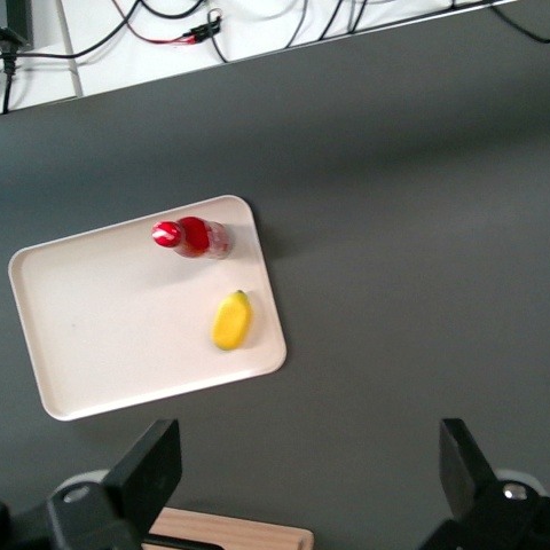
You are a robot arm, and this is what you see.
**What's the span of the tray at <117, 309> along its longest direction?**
About 37.8 cm.

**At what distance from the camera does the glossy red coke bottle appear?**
About 50.5 cm.

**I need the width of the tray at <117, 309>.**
About 26.7 cm.

